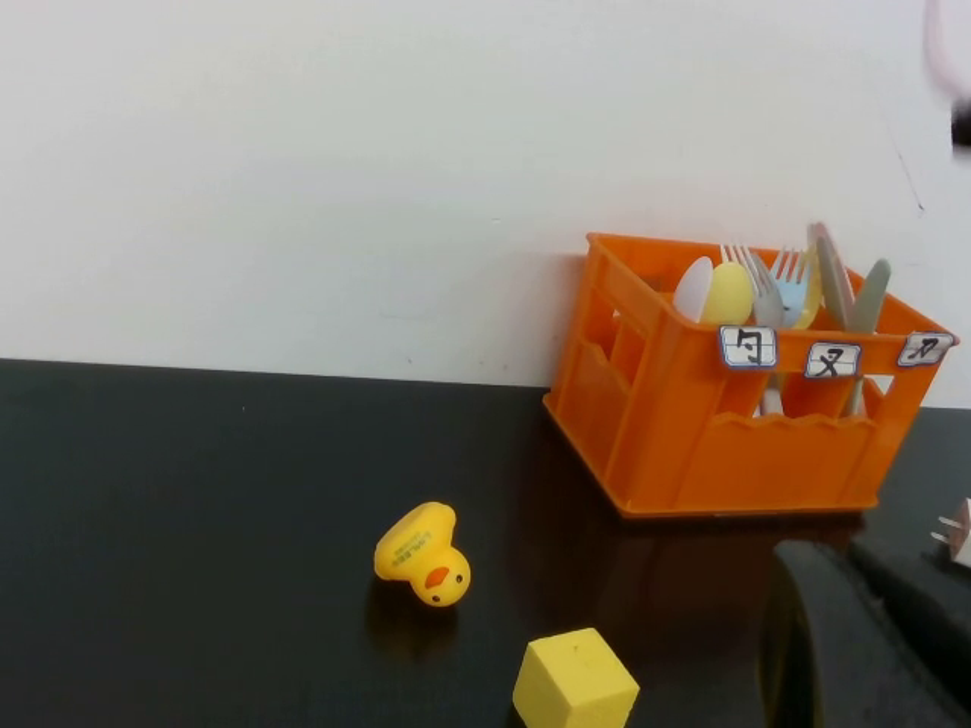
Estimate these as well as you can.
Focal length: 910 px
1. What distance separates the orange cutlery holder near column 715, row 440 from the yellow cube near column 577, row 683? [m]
0.212m
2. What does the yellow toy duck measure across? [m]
0.047m
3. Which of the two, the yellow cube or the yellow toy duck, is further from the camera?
the yellow toy duck
